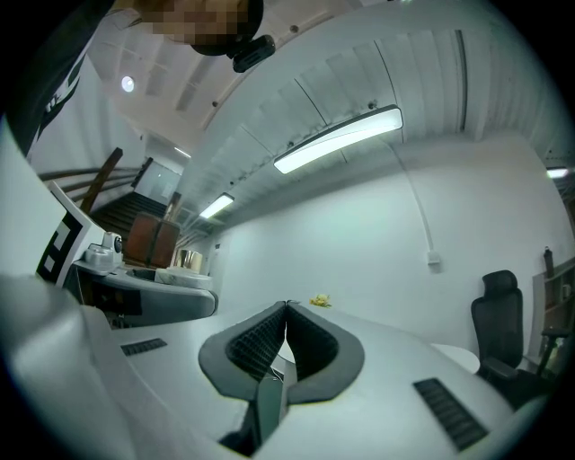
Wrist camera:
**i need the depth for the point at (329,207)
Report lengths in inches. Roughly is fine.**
60

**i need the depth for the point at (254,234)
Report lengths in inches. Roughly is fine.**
90

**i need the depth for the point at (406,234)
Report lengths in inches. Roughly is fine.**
35

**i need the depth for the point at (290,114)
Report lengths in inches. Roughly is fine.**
45

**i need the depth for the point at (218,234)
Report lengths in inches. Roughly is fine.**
131

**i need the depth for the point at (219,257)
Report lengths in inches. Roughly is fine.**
111

